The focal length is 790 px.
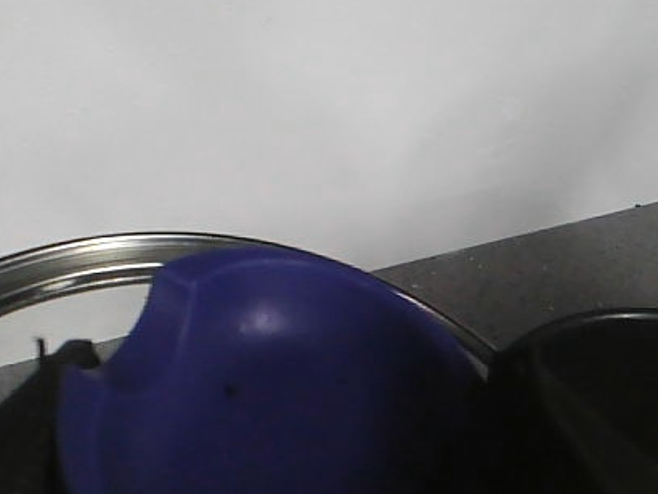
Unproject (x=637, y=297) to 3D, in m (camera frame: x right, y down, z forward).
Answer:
(0.199, 0.032, 0.527)

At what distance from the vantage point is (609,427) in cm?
9.4

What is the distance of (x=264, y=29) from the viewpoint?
1.236ft

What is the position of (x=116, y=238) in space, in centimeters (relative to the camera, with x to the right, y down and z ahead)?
(-4.8, -0.2, 17.6)

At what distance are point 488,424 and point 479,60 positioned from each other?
36.4 centimetres

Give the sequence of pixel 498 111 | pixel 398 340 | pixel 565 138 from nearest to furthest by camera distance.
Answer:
1. pixel 398 340
2. pixel 498 111
3. pixel 565 138

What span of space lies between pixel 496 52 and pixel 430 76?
0.139 feet

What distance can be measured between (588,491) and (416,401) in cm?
3.6

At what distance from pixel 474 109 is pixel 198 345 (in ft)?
1.258

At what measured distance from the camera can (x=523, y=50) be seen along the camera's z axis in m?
0.456

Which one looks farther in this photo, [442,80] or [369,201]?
[369,201]

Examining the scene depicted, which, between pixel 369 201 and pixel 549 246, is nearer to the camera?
pixel 369 201

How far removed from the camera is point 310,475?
110 millimetres

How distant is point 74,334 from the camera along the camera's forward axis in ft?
1.489

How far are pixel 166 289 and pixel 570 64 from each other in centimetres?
41.7

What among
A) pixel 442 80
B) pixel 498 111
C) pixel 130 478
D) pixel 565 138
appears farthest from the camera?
pixel 565 138

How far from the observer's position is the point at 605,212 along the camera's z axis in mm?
589

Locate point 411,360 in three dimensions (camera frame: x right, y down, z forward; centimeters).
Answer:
(1.2, 1.7, 11.9)

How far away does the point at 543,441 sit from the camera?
0.307ft

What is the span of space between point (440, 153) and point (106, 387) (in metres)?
0.396

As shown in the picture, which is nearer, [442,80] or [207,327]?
[207,327]

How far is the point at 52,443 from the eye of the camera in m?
0.089

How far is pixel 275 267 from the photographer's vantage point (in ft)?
0.404
